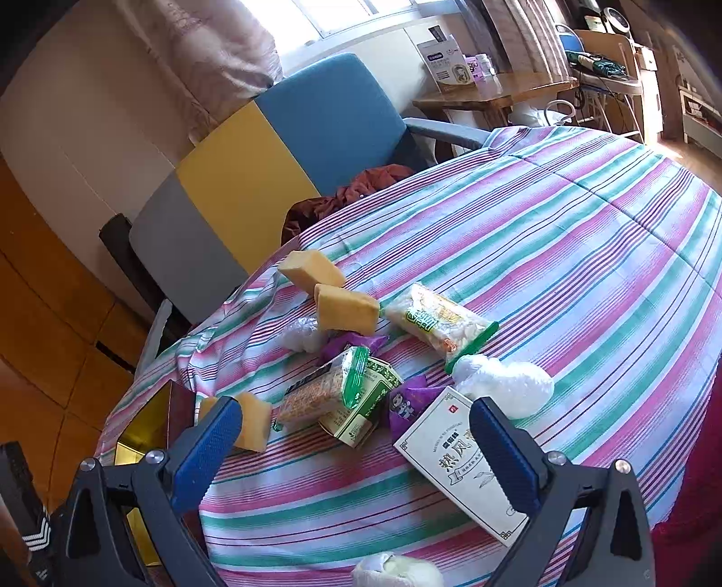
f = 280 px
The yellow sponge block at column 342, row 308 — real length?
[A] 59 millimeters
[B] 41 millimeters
[A]
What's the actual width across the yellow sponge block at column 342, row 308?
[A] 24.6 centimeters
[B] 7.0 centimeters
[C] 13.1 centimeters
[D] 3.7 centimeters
[D]
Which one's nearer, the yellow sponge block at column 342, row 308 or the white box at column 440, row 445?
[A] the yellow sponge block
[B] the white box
[B]
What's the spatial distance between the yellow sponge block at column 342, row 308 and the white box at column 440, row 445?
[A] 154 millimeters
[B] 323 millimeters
[A]
